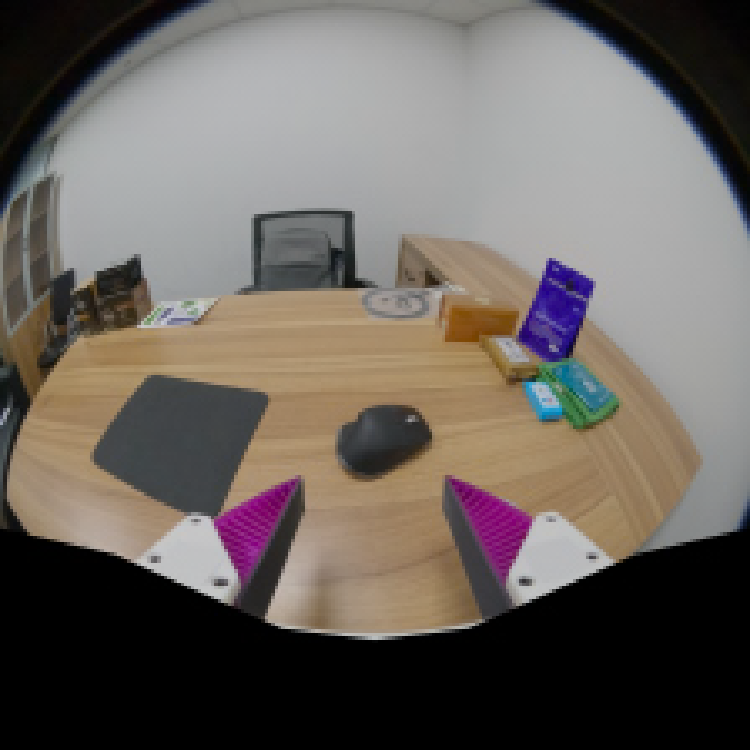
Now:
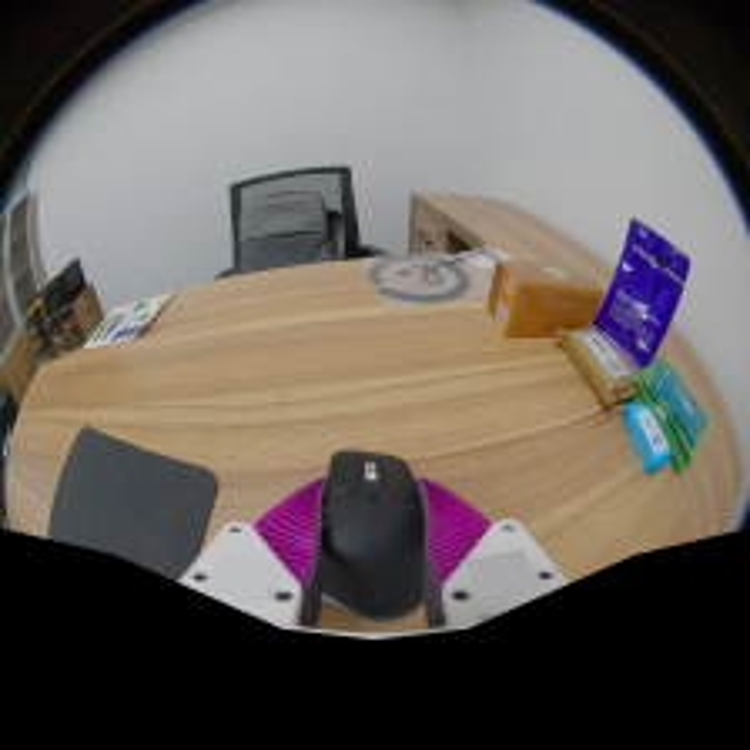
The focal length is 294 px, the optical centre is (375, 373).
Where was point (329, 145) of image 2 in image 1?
[336, 186]
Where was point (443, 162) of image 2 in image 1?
[433, 207]
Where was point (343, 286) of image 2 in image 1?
[343, 306]
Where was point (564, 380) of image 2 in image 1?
[480, 365]
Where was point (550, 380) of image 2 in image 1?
[470, 364]
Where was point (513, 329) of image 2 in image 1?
[450, 336]
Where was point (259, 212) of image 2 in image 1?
[278, 243]
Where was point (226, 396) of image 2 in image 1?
[271, 359]
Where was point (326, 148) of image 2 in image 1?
[333, 189]
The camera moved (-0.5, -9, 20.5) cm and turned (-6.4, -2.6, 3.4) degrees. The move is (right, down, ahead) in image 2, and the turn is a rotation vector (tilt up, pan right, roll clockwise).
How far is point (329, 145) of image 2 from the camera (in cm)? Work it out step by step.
In image 1: (336, 186)
Lens distortion: too large to triangulate
Depth ~ 110.6 cm
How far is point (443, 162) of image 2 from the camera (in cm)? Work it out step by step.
In image 1: (433, 207)
Lens distortion: too large to triangulate
Depth ~ 122.4 cm
